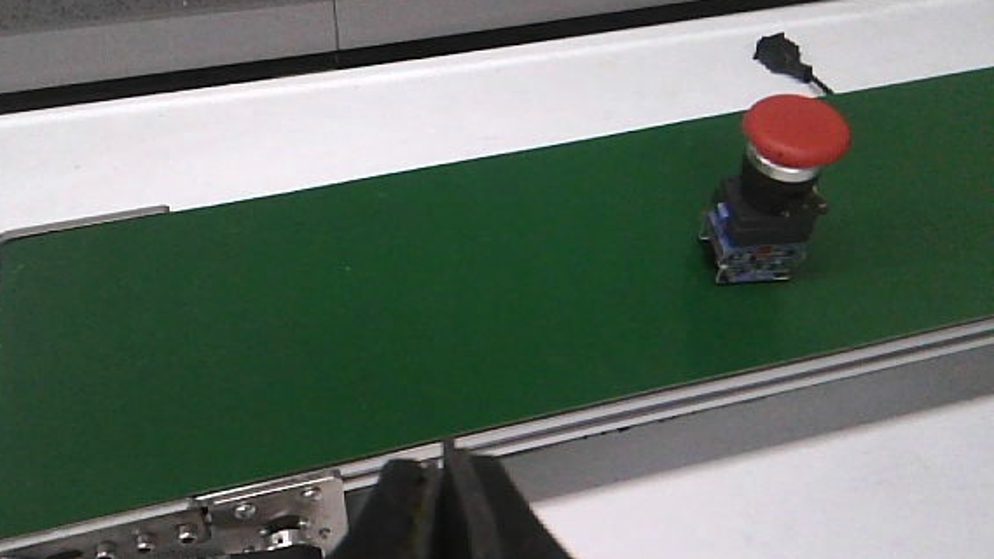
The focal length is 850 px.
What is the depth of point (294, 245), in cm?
38.5
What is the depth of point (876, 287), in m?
0.364
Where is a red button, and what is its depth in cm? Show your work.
Position in the image: (793, 130)
Opposite edges: (745, 131), (849, 131)
Apparent size = 849 - 745 = 104 px
Real size ≈ 3.6 cm
Depth = focal length · real size / apparent size = 850 · 3.6 / 104 = 29.4 cm
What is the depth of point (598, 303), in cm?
36.2
